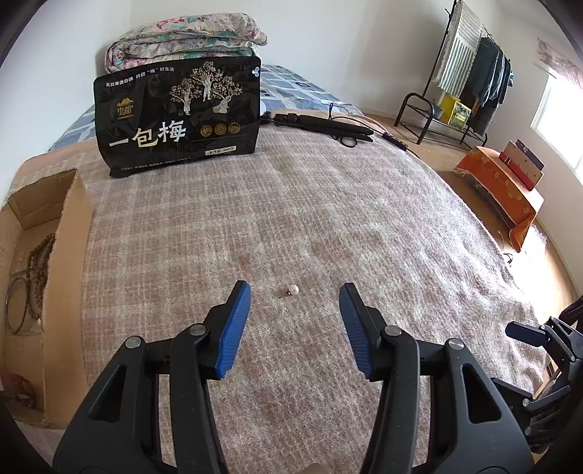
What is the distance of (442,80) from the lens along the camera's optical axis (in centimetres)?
121.2

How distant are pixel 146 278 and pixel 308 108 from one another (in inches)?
23.03

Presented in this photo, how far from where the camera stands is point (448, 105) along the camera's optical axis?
145.4 cm

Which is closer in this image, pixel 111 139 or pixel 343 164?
pixel 111 139

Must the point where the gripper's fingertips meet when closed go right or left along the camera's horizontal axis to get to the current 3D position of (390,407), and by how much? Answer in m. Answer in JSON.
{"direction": "right", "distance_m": 0.026}

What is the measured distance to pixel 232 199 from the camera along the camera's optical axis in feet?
0.822

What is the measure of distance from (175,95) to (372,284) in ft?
1.065

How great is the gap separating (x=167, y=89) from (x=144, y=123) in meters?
0.052

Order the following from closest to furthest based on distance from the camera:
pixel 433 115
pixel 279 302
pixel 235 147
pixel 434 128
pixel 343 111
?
pixel 279 302, pixel 235 147, pixel 343 111, pixel 433 115, pixel 434 128

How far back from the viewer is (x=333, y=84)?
148.7 cm

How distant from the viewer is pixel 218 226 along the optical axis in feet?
0.727

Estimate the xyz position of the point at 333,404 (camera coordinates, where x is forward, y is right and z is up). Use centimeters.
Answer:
(12.9, 3.0, -13.0)

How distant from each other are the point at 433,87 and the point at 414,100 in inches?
10.53

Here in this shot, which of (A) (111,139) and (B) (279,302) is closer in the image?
(B) (279,302)

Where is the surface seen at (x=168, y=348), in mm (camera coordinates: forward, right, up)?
(68, -48, -45)

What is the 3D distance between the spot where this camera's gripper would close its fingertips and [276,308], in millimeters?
56

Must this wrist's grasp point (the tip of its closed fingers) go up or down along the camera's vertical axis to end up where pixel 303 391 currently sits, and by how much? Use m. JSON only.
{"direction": "down", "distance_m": 0.083}

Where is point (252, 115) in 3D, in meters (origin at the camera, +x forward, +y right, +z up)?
(0.283, -0.057, 0.161)

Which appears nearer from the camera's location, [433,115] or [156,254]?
[156,254]

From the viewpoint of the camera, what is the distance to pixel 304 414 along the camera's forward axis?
4.77 inches

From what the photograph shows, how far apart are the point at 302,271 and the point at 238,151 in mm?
210

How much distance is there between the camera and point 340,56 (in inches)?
51.23

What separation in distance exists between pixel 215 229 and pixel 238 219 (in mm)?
27

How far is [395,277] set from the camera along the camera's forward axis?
21.7 cm

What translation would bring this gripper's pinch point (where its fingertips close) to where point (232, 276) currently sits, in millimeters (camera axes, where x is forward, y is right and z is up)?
(58, -53, -6)

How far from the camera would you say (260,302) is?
17.7 cm

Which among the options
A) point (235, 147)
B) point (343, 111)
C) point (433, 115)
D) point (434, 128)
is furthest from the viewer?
point (434, 128)
